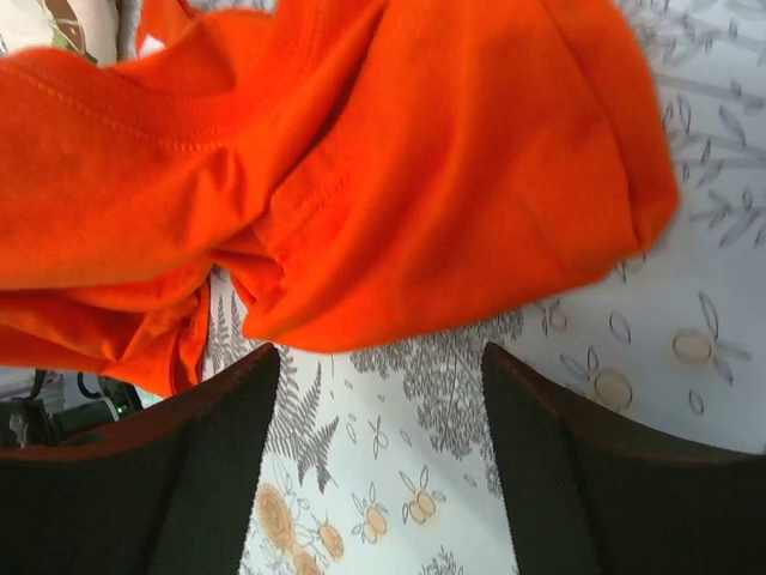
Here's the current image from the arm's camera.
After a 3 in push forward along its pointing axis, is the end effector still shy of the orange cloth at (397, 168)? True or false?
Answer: false
